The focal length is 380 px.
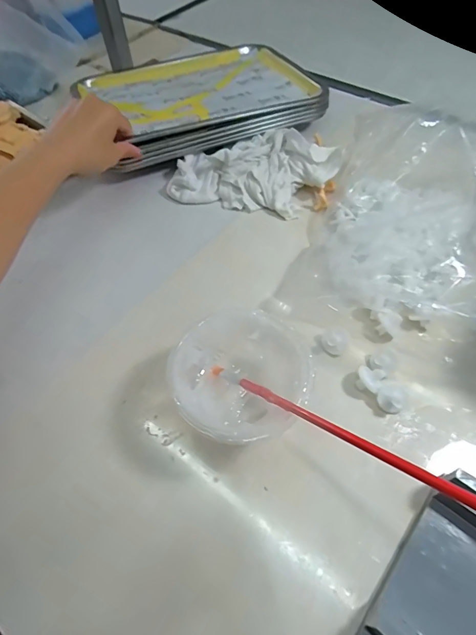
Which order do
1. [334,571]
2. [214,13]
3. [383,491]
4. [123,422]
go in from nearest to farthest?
[334,571] < [383,491] < [123,422] < [214,13]

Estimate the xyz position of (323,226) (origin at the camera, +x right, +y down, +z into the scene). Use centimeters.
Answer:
(10.5, -11.2, 46.8)

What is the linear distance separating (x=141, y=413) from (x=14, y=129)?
45.6 cm

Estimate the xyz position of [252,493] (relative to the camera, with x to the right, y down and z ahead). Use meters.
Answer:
(0.012, 0.142, 0.309)

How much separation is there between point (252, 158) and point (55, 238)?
0.888 ft

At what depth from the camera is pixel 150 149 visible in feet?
1.64

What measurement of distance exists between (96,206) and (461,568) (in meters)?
0.52

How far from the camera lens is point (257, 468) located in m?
0.32

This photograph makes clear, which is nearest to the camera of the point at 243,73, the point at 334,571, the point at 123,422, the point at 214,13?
the point at 334,571

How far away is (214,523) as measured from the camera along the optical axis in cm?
30.0

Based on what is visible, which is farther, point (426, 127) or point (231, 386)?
point (426, 127)

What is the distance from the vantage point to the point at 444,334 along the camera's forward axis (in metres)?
0.39

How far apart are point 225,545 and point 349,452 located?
0.411 ft

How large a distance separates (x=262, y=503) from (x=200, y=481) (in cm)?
5.3

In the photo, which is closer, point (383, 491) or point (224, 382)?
point (383, 491)

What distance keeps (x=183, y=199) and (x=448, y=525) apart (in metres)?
0.45

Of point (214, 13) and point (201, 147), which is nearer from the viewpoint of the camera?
point (201, 147)

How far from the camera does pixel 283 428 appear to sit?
338 millimetres

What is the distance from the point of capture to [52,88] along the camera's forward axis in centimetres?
67.7

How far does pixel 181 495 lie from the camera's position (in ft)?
1.02

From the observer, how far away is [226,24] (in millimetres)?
839

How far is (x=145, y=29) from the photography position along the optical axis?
0.84 metres

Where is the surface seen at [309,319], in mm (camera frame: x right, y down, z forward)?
(75, 2, 397)
